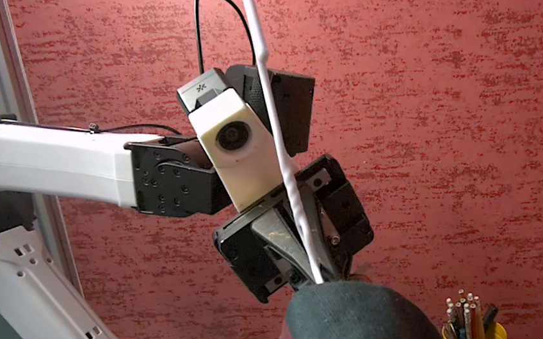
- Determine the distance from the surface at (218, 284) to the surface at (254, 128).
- 60 centimeters
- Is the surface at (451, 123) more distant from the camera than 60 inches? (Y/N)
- N
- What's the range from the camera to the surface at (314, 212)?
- 28 centimeters
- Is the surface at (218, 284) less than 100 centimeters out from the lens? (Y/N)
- Y
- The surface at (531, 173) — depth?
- 66 centimeters
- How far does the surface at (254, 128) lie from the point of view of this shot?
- 27 centimeters
